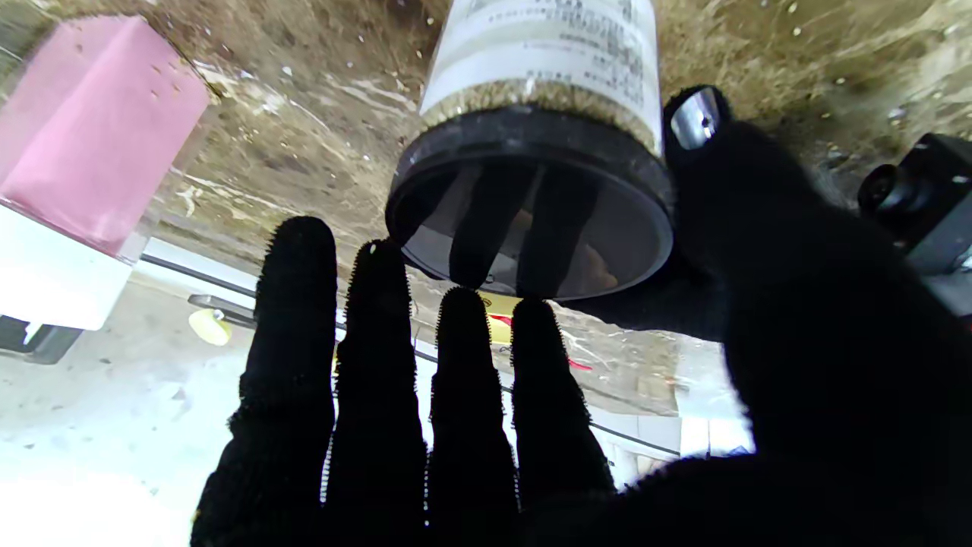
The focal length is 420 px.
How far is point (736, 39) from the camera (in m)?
0.153
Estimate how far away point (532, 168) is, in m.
0.083
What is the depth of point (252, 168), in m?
0.289
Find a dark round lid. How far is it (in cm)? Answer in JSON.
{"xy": [531, 194], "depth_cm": 8.9}
